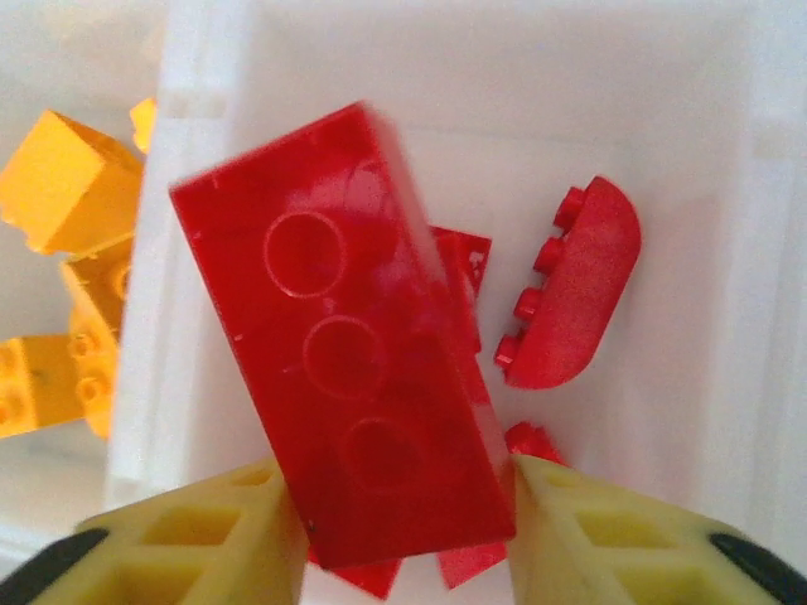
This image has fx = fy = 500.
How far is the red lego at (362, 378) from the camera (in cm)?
7.4
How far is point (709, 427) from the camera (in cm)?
8.9
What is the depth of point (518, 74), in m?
0.128
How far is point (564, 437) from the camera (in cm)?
16.4
